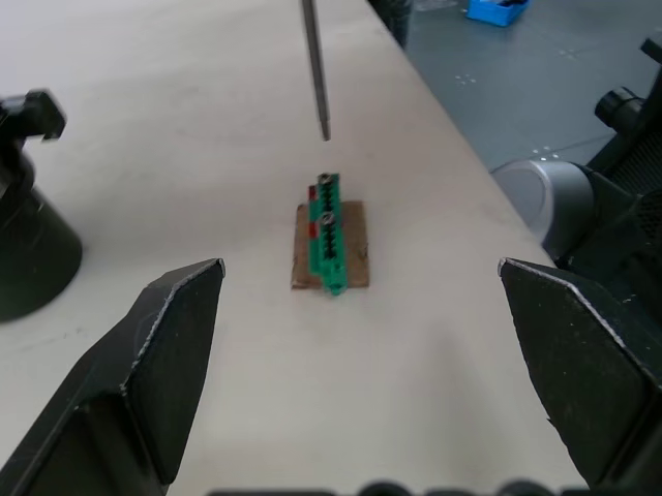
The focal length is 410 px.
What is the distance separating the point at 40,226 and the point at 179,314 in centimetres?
9.6

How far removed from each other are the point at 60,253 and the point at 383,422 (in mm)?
125

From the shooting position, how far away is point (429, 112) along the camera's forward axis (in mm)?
195

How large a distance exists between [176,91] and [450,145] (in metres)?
0.149

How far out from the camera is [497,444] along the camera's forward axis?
0.342ft

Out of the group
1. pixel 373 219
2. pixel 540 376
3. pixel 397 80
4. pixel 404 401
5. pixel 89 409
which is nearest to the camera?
pixel 89 409

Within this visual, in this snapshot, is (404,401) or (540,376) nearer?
(540,376)

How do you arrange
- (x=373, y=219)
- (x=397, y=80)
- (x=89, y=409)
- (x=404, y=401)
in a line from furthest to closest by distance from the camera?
1. (x=397, y=80)
2. (x=373, y=219)
3. (x=404, y=401)
4. (x=89, y=409)

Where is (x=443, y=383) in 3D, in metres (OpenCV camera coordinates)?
(0.032, 0.038, 0.117)

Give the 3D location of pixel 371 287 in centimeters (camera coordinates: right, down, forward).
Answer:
(1.4, 1.3, 13.9)

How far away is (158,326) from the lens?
0.221ft

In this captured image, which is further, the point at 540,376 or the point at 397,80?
the point at 397,80

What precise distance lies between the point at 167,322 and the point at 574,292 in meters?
0.072

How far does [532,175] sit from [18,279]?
0.323m

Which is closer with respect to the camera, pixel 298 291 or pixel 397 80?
pixel 298 291

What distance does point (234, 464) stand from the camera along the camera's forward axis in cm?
10.7

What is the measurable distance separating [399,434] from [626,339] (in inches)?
2.55

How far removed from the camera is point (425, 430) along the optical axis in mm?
109

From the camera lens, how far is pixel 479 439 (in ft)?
0.347

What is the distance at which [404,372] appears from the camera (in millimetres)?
120

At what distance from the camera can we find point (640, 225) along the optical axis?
0.259m

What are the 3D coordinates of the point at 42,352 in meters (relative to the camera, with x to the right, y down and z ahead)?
(-0.095, 0.034, 0.133)

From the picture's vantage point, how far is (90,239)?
6.38 inches
